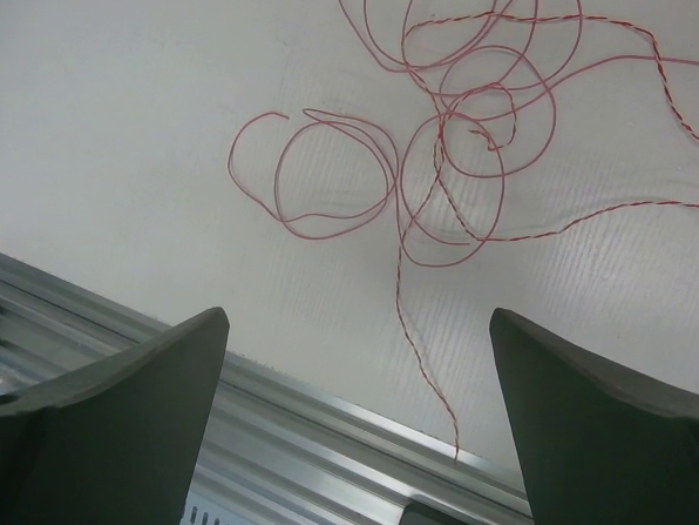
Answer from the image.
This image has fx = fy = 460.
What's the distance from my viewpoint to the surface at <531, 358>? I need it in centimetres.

11.5 centimetres

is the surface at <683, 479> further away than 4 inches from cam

nope

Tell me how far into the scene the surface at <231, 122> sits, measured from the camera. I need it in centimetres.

32.9 centimetres

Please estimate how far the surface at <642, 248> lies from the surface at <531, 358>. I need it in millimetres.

188 millimetres

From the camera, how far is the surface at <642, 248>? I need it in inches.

10.1 inches

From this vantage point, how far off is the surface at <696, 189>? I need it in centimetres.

24.4 centimetres

